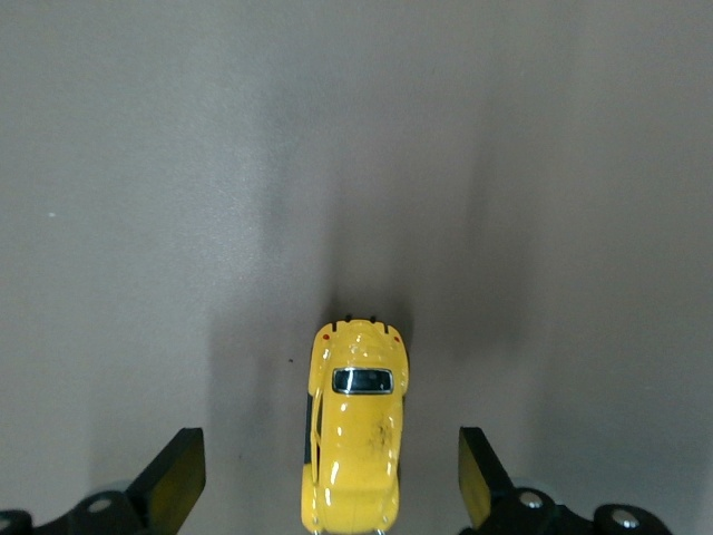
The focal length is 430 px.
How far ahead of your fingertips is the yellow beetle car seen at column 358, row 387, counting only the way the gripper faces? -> approx. 16 millimeters
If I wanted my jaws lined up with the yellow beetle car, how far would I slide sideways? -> right 10 millimeters
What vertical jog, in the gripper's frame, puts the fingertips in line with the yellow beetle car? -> up 13 millimeters
